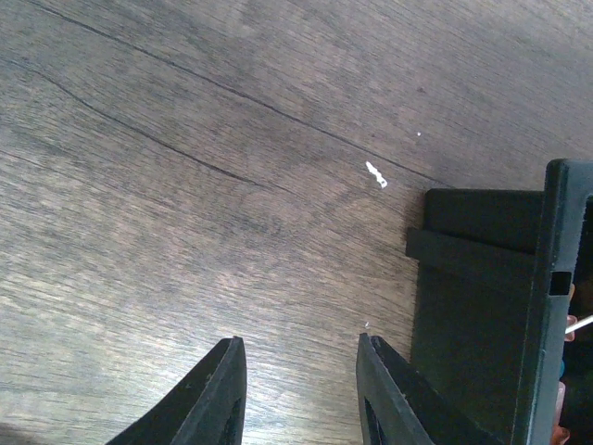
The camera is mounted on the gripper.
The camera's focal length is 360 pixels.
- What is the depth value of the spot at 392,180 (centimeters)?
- ~17 centimeters
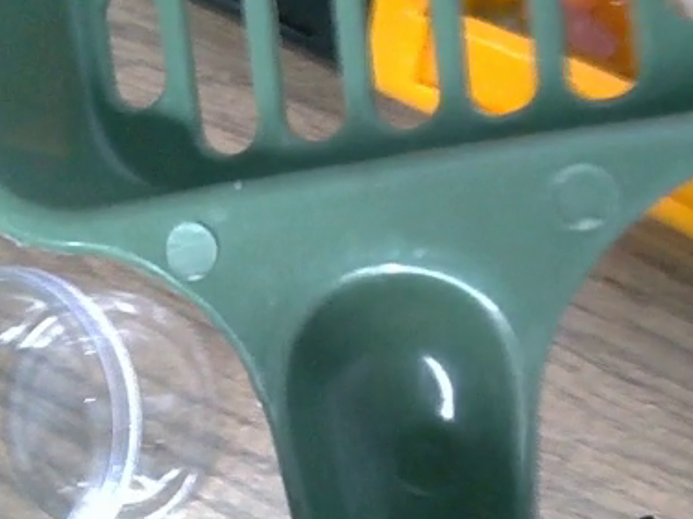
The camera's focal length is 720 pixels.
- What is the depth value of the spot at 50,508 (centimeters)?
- ~24 centimeters
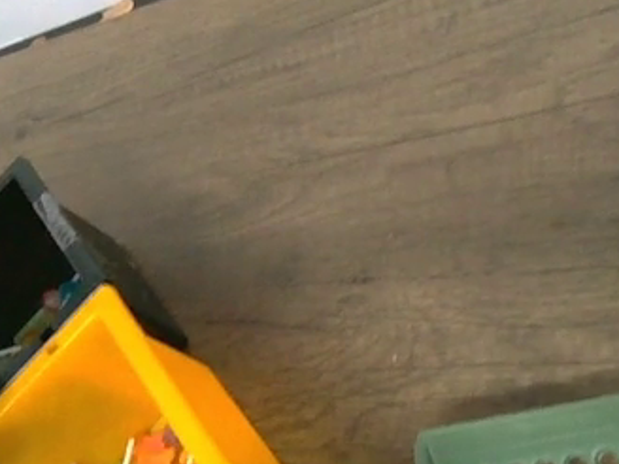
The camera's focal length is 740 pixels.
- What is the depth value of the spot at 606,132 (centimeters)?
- ~32 centimeters
